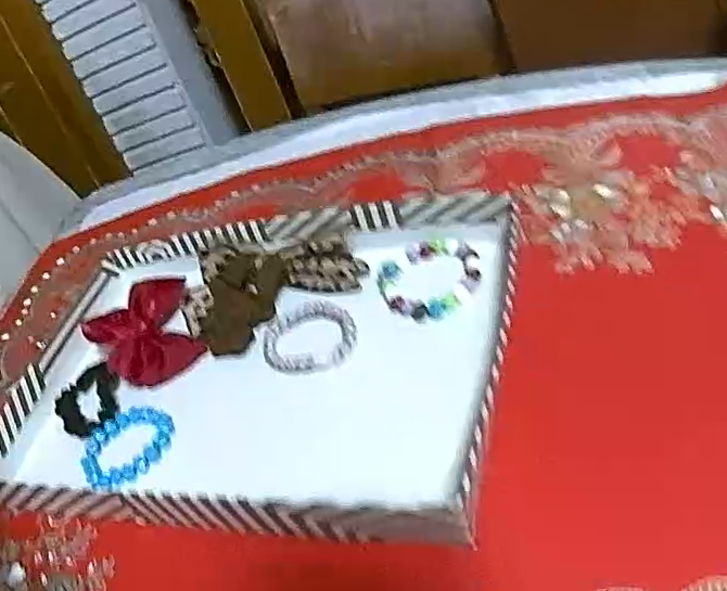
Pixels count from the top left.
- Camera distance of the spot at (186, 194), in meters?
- 0.660 m from the camera.
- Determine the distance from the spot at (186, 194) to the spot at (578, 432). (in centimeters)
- 48.7 cm
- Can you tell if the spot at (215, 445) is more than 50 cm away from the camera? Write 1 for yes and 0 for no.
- 0
